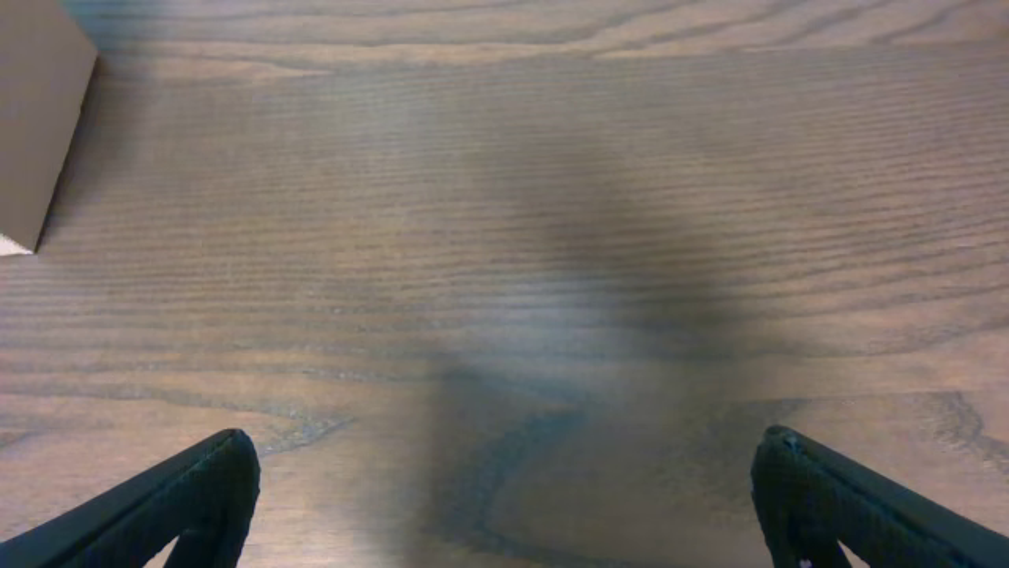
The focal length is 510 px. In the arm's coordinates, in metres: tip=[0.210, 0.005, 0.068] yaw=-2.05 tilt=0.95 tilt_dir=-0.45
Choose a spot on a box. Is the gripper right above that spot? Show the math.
Box: pixel (48, 49)
Going straight down, the gripper lands at: (510, 513)
Offset right in the image ≈ -0.221 m
Offset up in the image ≈ 0.202 m
Image right, in the arm's axes = (cos(yaw), sin(yaw)) = (cos(-2.05), sin(-2.05)) = (-0.461, -0.887)
Image up, in the arm's axes = (-sin(yaw), cos(yaw)) = (0.887, -0.461)
Move = offset right · image right + offset up · image up = -0.221 · (-0.461, -0.887) + 0.202 · (0.887, -0.461) = (0.281, 0.103) m
Goal = tip + move = (0.210, 0.005) + (0.281, 0.103) = (0.491, 0.108) m
Length of the move = √(0.281² + 0.103²) = 0.299 m
Lined up (within 0.02 m)? 0.299 ≥ 0.02, so no
